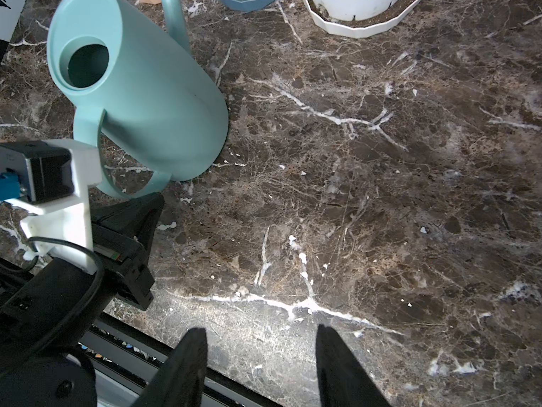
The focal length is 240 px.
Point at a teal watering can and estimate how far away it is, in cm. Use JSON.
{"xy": [144, 95], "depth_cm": 21.4}
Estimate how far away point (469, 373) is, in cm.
24.3
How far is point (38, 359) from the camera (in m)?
0.124
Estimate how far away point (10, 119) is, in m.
0.446
